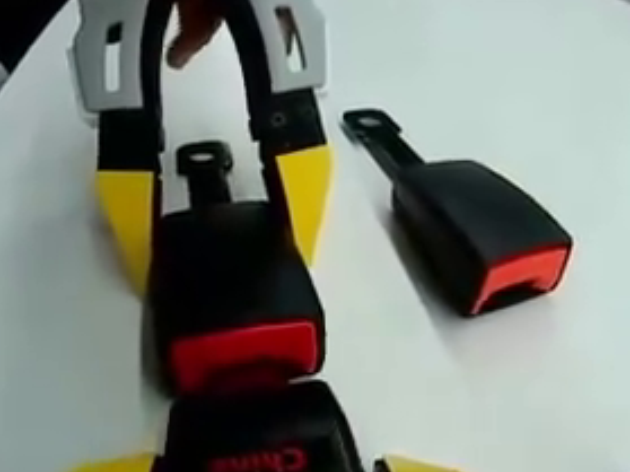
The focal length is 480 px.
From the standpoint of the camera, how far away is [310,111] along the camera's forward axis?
0.183 metres

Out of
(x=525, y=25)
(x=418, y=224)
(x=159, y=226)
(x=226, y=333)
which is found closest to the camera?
(x=226, y=333)

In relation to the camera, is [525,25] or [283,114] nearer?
[283,114]

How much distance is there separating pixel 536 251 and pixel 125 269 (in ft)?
0.567

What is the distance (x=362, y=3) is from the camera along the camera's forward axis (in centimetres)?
56.8

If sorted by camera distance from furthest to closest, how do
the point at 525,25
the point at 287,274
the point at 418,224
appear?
the point at 525,25 → the point at 418,224 → the point at 287,274

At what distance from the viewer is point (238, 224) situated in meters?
0.182

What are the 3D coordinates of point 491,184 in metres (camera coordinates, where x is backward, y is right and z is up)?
(-0.209, 0.081, 0.024)

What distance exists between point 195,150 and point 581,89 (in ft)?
1.257

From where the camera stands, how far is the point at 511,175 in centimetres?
27.5

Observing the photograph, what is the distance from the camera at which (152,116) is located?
16.9cm

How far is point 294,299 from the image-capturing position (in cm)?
14.9

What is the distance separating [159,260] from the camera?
168mm

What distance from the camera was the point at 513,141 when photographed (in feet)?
1.017

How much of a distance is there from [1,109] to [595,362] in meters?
0.447

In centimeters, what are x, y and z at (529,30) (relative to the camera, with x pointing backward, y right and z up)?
(-55.2, 29.4, 27.2)

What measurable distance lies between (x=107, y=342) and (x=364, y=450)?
0.104m

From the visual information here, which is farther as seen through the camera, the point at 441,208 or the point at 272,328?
the point at 441,208

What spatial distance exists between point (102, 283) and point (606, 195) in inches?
11.72

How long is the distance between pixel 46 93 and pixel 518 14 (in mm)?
630

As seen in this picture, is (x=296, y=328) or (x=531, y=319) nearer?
(x=296, y=328)

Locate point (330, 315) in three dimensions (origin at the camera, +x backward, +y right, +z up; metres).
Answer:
(-0.187, 0.007, -0.031)

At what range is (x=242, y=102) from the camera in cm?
33.0
